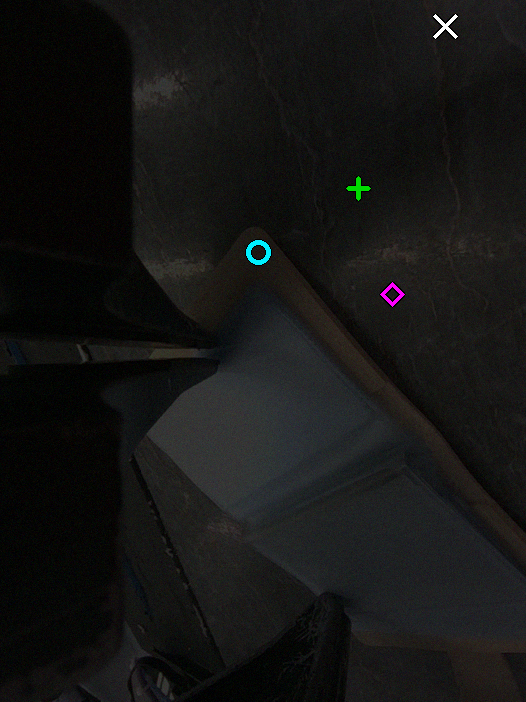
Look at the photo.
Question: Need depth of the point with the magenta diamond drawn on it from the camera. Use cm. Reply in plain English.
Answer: About 10.9 cm from the camera.

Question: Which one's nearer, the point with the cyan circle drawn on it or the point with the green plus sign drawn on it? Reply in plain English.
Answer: It's the point with the green plus sign drawn on it.

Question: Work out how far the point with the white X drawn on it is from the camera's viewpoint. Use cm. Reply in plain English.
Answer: I'd say 7.9 cm.

